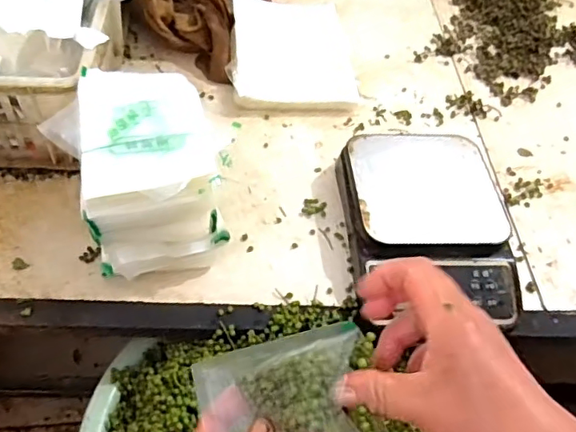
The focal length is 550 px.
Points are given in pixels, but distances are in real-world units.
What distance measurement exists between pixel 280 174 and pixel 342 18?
1.066 ft

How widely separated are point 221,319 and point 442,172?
278 mm

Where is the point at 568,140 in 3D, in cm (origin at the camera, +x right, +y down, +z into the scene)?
(35.3, -9.5, 71.4)

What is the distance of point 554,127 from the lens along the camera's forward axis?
726 mm

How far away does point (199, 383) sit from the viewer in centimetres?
38.5

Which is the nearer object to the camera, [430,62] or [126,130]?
[126,130]

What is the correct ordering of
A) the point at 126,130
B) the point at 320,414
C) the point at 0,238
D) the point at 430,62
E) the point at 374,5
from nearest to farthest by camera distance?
the point at 320,414, the point at 126,130, the point at 0,238, the point at 430,62, the point at 374,5

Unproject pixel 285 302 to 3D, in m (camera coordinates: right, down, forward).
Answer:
(-0.003, 0.082, 0.523)

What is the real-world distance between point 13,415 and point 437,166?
76.6 centimetres

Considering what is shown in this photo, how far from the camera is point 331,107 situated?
69.8cm

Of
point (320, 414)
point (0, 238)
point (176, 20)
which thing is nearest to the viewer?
point (320, 414)

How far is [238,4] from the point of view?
760 mm

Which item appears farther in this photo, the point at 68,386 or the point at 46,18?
the point at 68,386

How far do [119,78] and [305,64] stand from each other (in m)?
0.28

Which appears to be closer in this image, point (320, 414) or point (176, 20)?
point (320, 414)

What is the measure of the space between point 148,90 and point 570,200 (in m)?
0.49

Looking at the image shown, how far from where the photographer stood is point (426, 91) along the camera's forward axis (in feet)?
2.44

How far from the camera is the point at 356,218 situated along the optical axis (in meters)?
0.55

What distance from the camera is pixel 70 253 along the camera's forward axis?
0.53 meters

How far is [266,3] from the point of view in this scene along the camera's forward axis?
786mm

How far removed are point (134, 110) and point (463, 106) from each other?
1.460 feet

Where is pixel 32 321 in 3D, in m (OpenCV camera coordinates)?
(-0.233, 0.096, 0.486)

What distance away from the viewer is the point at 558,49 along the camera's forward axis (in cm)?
82.7
